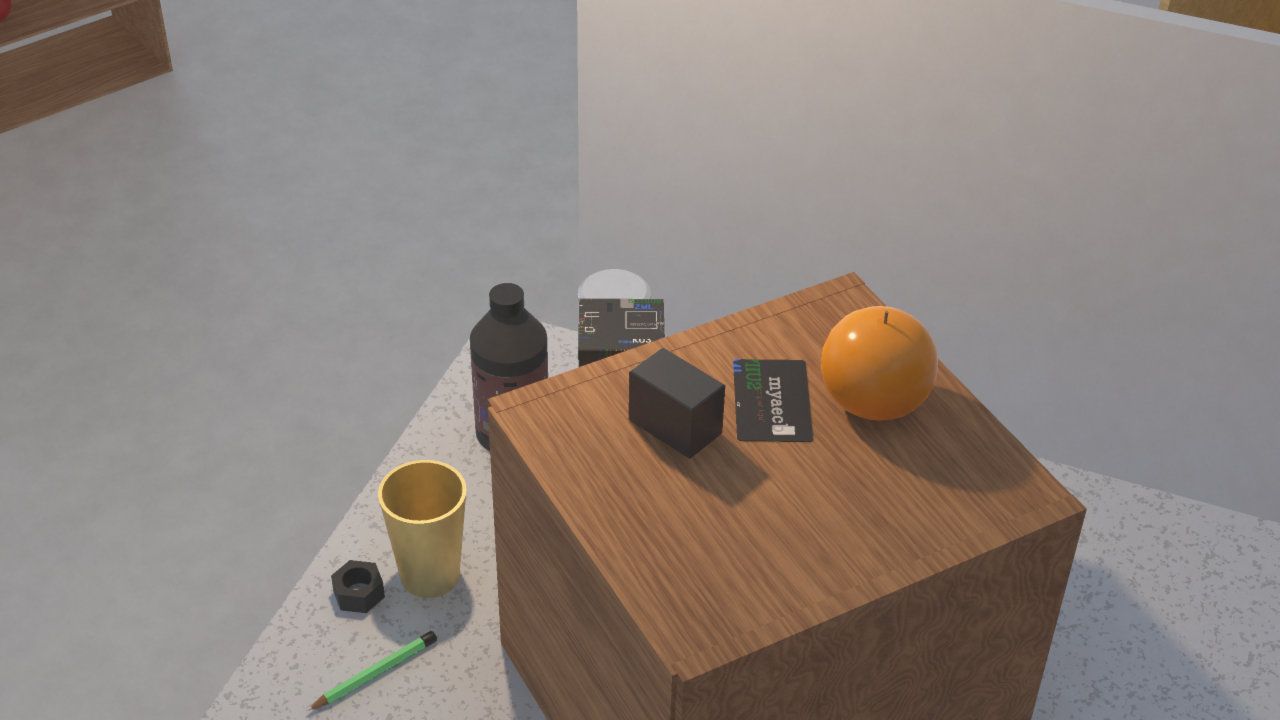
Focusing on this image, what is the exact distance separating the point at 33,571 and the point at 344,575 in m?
1.070

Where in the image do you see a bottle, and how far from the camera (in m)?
[505,352], 1.560 m

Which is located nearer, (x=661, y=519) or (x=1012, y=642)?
(x=661, y=519)

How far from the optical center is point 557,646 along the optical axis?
4.367 ft

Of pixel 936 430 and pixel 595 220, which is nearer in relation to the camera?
pixel 936 430

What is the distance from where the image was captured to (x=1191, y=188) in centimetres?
170.3

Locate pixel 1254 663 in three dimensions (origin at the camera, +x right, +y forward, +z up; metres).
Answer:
(0.502, 1.475, -0.248)

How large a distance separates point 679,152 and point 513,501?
68.5cm

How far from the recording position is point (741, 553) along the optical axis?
119.9 centimetres

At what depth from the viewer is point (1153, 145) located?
169.0 centimetres

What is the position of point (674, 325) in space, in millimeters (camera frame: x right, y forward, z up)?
(39, 2065, 39)

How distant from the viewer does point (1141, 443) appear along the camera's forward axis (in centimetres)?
192.0

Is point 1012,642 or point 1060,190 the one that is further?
point 1060,190

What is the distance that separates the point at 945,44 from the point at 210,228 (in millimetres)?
1607

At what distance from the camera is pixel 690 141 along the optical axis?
6.199 feet

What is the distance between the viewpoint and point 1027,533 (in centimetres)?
121.6

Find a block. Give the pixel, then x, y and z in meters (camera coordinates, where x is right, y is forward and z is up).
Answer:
(676, 402), at (0.025, 1.238, -0.029)

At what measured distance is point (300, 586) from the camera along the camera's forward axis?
1520 mm

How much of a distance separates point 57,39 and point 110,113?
275 millimetres
